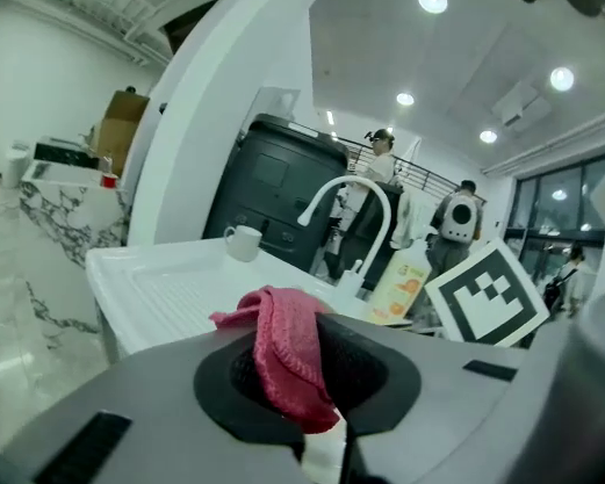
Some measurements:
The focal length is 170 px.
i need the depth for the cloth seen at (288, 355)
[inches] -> 3.0 in
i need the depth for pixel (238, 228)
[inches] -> 21.1 in
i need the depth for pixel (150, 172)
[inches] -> 20.2 in
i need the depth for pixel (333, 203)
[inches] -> 34.1 in
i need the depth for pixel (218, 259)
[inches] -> 19.9 in
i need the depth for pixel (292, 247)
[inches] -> 32.6 in
